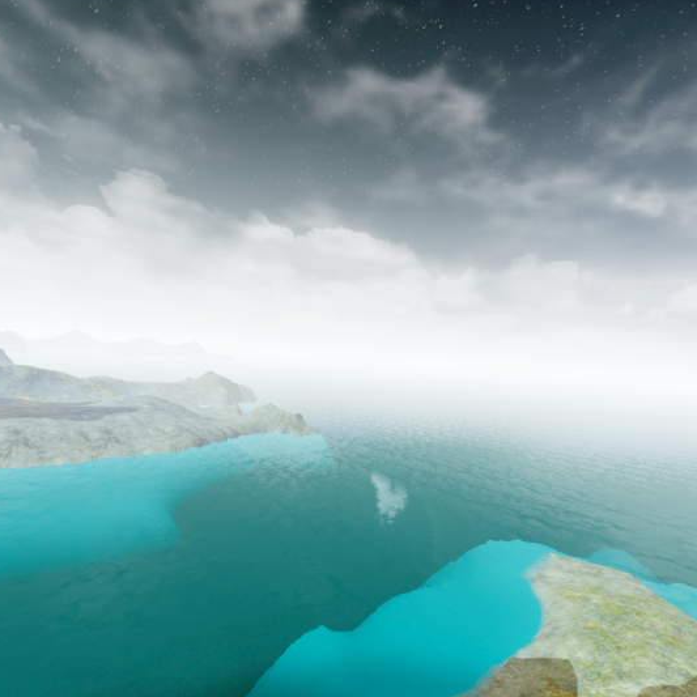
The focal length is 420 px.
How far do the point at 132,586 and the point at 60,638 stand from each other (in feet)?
15.1

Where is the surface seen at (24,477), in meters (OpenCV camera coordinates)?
(-27.57, 11.11, 36.94)

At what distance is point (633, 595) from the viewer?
20834 mm

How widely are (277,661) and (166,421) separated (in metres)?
39.0

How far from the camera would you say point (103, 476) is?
39.6 m

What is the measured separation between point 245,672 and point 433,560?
2323cm

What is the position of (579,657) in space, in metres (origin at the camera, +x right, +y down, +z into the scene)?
(8.72, 11.61, 15.52)

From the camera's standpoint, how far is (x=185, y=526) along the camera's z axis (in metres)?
41.6

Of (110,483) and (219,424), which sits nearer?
(110,483)

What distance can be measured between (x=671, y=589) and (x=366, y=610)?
2238 centimetres

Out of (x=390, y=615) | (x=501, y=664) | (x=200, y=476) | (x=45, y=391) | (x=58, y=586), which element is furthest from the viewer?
(x=45, y=391)

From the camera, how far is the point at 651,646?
15.9 metres

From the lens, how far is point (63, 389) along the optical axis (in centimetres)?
6541

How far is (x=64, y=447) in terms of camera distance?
136 ft

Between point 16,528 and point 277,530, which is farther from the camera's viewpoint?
point 277,530

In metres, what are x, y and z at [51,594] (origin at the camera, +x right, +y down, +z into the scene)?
(-19.70, 16.43, 28.87)

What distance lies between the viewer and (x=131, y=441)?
152ft

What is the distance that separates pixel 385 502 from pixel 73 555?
138 ft

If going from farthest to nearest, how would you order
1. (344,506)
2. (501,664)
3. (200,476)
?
(344,506)
(200,476)
(501,664)

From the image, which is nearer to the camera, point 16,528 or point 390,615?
point 390,615

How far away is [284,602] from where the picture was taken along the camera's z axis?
119 ft

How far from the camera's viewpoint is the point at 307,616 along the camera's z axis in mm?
34355

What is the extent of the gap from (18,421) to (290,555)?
30.1 meters
